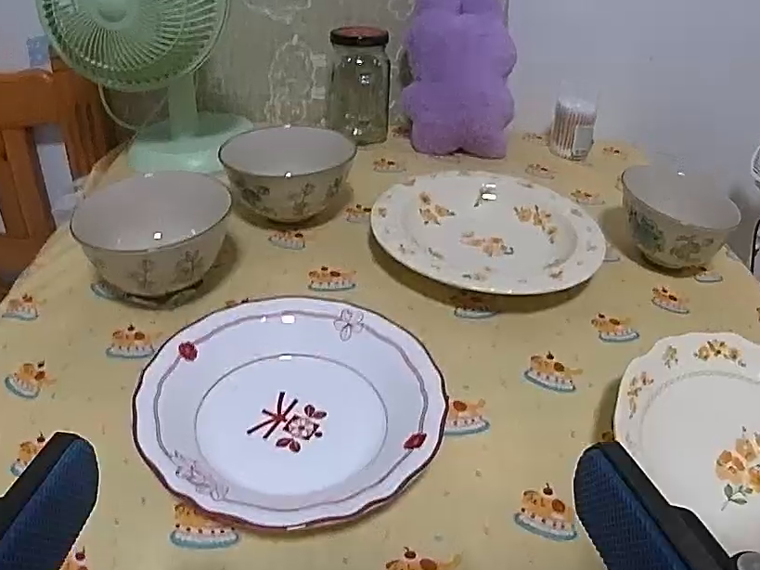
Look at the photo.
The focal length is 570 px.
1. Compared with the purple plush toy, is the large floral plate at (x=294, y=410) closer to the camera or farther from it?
Closer.
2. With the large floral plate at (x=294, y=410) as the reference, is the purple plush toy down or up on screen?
Up.
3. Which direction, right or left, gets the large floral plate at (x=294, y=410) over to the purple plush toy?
Right.
